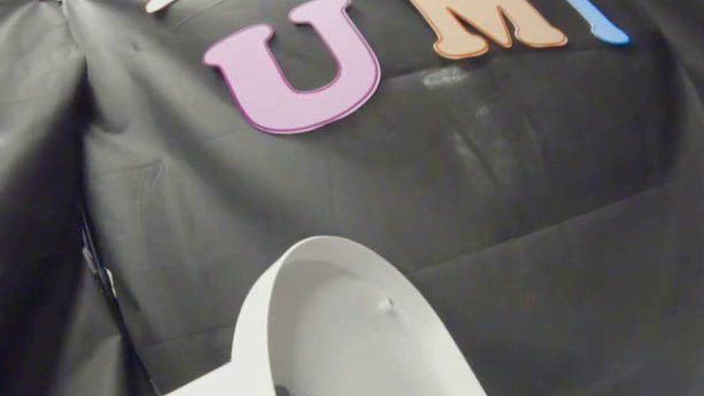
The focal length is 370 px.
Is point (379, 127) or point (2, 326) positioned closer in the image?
point (2, 326)

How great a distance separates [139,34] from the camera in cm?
66.3

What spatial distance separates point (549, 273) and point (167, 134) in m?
0.73

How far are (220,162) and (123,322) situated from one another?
379 millimetres

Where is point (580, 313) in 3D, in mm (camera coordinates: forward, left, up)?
(567, -429, -204)

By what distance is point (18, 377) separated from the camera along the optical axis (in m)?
0.29

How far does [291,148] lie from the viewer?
23.97 inches

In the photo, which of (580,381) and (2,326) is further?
(580,381)

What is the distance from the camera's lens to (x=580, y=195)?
0.59 m

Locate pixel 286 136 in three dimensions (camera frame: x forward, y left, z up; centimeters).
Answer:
(61.2, 10.3, 12.1)

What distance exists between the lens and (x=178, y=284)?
1.883 feet

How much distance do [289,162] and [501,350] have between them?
0.51 meters

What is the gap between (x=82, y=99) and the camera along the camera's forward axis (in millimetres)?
635

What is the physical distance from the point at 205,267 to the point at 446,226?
403 millimetres

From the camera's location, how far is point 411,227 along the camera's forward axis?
0.59 meters

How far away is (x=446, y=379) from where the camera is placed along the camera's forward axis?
14.68 inches

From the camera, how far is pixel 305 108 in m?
0.61

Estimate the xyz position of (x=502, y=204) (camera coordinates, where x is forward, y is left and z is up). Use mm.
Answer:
(590, -249, 0)

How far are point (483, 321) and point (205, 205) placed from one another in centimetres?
51.7

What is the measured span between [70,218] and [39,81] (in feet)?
1.17
